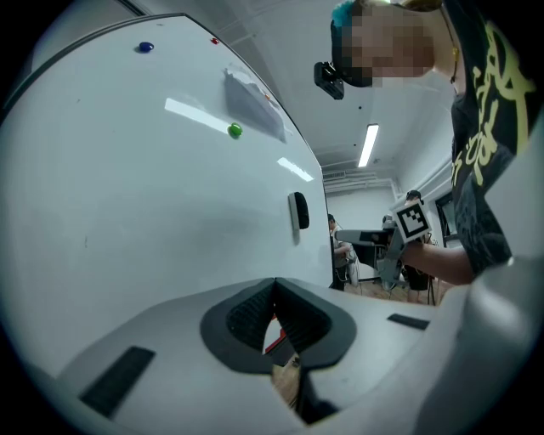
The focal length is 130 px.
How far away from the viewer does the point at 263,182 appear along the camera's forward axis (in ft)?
0.94

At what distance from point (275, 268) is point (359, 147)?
3.96 meters

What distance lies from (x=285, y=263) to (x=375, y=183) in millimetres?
4534

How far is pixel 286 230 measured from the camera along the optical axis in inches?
13.17

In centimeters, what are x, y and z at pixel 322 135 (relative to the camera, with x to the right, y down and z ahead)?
(117.6, -195.0, 270.6)

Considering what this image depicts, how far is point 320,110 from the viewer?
210.6 centimetres

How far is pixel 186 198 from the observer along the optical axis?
137 mm

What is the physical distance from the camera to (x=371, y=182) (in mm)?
3350

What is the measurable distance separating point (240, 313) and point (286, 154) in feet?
1.65

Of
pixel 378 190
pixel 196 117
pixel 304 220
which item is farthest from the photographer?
pixel 378 190

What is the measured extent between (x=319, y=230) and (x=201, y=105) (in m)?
0.63

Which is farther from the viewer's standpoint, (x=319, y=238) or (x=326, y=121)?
(x=326, y=121)

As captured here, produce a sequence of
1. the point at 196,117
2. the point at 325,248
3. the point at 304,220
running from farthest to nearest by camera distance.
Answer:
the point at 325,248 > the point at 304,220 > the point at 196,117

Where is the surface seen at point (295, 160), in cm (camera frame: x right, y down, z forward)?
(9.5, -24.7, 53.8)

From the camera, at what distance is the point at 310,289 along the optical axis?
8.1cm

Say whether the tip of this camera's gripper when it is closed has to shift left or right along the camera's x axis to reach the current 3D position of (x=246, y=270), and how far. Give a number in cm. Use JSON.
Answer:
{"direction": "left", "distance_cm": 5.2}

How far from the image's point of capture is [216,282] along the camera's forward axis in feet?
0.48

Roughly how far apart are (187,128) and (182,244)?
0.16 meters

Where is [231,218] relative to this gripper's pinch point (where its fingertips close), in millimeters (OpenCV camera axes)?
(-73, -49, 81)

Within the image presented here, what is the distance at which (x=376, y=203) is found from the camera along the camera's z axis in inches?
130.92

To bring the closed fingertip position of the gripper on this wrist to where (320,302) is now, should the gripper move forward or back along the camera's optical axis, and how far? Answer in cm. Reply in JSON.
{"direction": "back", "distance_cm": 4.7}

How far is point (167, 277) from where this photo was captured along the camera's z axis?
3.94 inches

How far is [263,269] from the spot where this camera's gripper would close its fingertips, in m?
0.13

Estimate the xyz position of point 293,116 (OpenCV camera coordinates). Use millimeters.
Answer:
(419, -2117, 2324)

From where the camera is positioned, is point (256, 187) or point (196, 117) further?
point (256, 187)

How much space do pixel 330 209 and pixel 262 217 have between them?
394.8 cm

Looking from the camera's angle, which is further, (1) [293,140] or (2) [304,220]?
(1) [293,140]
